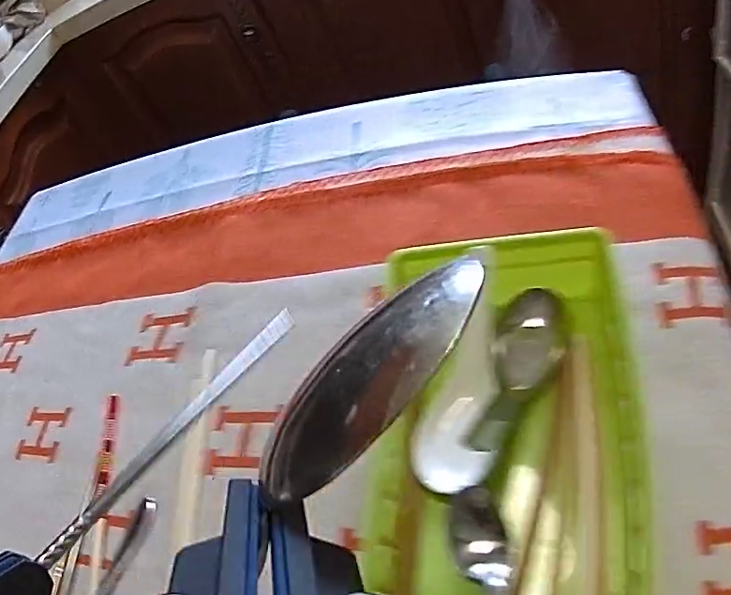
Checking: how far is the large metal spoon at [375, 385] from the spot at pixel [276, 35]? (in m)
0.865 metres.
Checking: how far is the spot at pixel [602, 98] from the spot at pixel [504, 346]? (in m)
0.261 metres.
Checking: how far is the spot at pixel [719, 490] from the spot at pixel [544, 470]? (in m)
0.090 metres.
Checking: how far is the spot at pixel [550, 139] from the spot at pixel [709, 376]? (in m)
0.213 metres.
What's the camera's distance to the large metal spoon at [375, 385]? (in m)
0.112 metres.
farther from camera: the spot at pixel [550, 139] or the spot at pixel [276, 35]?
The spot at pixel [276, 35].
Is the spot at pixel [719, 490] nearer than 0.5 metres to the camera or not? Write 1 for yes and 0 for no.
1
